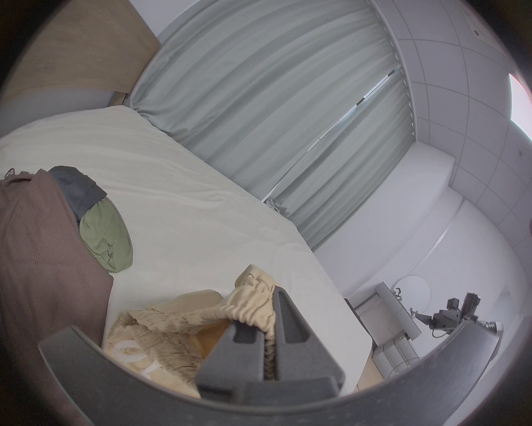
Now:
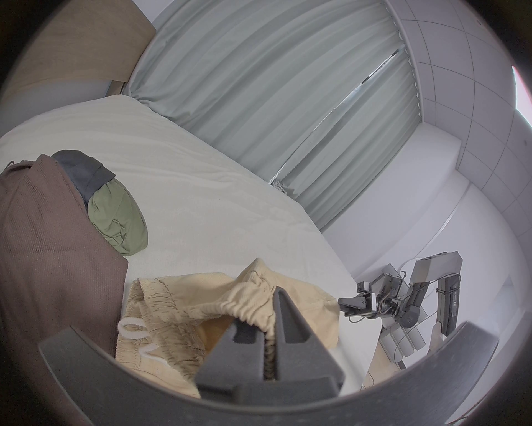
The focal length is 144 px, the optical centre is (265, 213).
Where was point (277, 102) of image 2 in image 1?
[272, 122]
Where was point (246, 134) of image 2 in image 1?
[241, 153]
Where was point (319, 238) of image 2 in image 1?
[309, 258]
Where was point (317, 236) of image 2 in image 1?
[307, 255]
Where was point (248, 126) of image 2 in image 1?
[244, 145]
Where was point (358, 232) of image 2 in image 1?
[351, 251]
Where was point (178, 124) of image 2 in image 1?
[175, 140]
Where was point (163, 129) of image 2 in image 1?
[159, 145]
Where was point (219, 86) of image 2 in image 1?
[217, 105]
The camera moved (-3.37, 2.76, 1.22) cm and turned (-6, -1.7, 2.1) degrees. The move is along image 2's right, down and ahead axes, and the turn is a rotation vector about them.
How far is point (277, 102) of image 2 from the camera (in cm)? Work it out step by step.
In image 1: (272, 122)
Lens distortion: too large to triangulate
Depth ≈ 92.4 cm
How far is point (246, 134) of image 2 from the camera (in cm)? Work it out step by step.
In image 1: (241, 153)
Lens distortion: too large to triangulate
Depth ≈ 104.2 cm
